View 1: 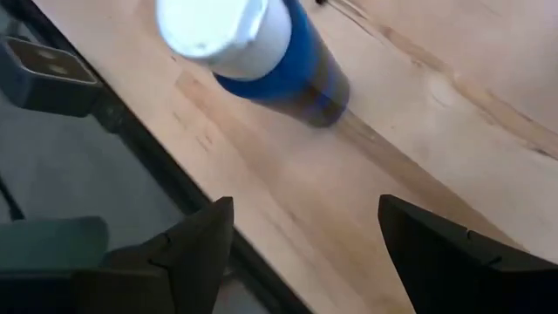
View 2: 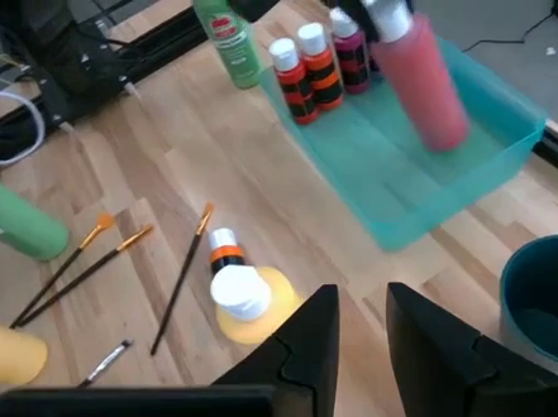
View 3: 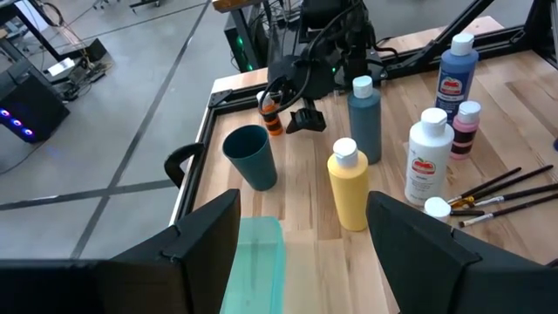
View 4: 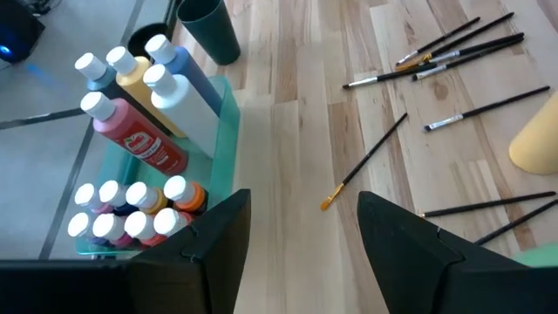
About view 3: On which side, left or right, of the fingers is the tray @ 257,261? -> left
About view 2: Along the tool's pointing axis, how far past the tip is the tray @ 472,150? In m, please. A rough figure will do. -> 0.33
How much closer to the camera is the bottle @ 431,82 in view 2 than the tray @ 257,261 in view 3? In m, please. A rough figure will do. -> 0.09
